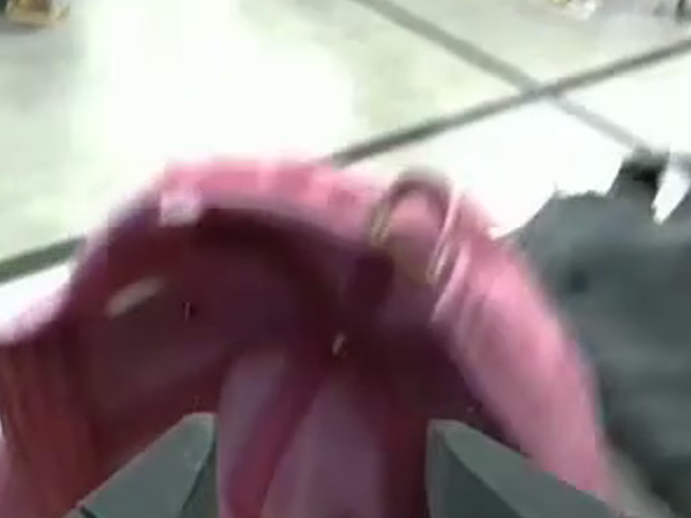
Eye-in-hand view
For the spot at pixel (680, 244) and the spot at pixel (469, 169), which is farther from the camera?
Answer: The spot at pixel (469, 169)
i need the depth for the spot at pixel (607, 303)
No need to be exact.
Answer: 27 centimeters
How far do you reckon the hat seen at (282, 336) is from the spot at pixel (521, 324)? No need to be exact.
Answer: 11 centimeters
